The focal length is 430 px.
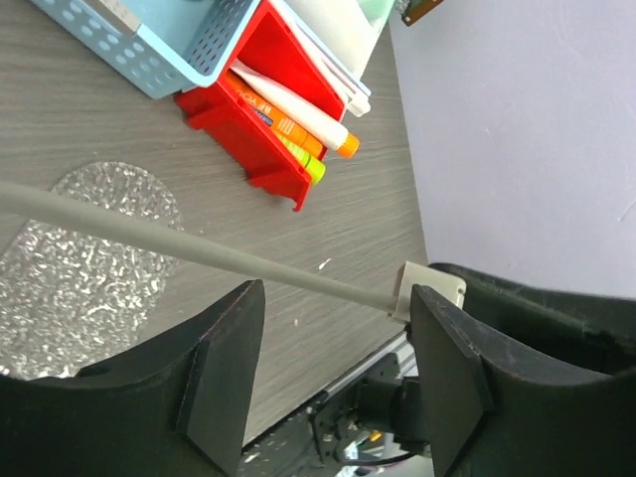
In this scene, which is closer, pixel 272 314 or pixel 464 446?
pixel 464 446

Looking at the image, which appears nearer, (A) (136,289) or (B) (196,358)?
(B) (196,358)

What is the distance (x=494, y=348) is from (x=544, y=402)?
0.037 metres

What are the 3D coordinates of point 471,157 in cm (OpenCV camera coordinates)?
(26.6, -14.0, 72.8)

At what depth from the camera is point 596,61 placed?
593mm

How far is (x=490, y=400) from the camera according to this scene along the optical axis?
2.67 inches

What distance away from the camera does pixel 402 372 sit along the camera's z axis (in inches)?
27.10

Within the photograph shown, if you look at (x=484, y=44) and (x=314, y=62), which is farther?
(x=484, y=44)

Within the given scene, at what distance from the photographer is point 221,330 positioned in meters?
0.100

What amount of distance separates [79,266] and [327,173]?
33.1 centimetres

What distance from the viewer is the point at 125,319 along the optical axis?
37.1 cm

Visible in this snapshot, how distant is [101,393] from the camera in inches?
2.03

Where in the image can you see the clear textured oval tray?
(72, 288)

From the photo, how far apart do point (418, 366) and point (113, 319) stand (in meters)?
0.310

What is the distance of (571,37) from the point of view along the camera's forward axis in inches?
23.85

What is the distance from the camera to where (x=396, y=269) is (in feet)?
2.296

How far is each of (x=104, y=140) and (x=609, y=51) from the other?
25.76 inches

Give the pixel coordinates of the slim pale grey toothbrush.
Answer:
(171, 247)

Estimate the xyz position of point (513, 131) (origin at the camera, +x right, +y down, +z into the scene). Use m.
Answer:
(0.318, -0.174, 0.680)
